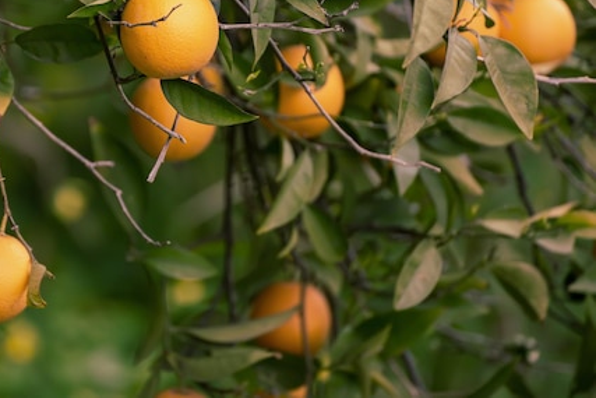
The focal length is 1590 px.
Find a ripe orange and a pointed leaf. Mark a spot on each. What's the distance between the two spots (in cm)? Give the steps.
Ripe orange: at (169, 28), depth ≈ 113.8 cm
Pointed leaf: at (512, 81), depth ≈ 117.0 cm
Offset in the image plane ≈ 25.6 cm
Depth offset = 117.0 - 113.8 = 3.2 cm
Distance = sqrt(offset in the image plane^2 + depth offset^2) = sqrt(25.6^2 + 3.2^2) = 25.8 cm
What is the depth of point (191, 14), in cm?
114.8
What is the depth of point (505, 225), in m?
1.533
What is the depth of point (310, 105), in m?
1.500
